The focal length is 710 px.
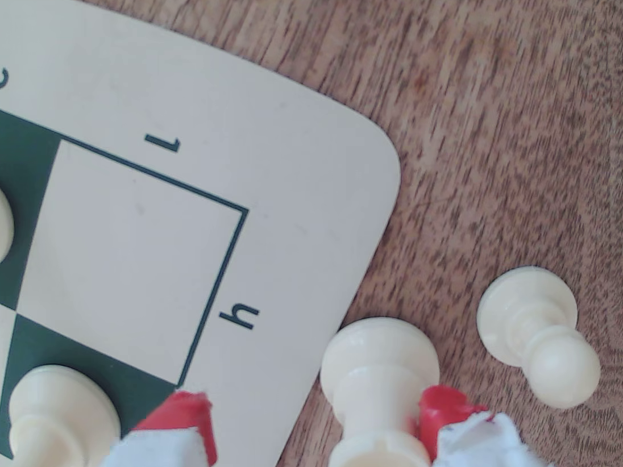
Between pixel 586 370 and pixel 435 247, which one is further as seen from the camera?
pixel 435 247

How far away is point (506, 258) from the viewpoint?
12.3cm

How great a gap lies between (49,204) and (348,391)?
2.51 inches

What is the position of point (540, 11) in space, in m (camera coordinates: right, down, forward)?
(0.039, -0.039, 0.111)

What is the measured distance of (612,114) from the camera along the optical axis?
115 millimetres

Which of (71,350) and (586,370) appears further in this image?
(71,350)

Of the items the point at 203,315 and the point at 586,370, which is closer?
the point at 586,370

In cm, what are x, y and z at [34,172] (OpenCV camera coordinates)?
(-5.1, -1.2, 12.0)

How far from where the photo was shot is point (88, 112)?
0.117 meters

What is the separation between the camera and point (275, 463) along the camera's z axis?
5.28 inches

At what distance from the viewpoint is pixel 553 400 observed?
100mm

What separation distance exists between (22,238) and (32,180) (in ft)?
0.038

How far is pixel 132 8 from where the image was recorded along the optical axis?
11.3cm

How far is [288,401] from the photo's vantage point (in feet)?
0.427

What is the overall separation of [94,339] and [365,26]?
0.076 meters

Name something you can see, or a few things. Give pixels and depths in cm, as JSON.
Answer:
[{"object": "board", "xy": [136, 270], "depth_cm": 12.4}]

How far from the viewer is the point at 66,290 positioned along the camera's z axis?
126 millimetres

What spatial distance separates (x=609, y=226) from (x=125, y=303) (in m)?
0.091
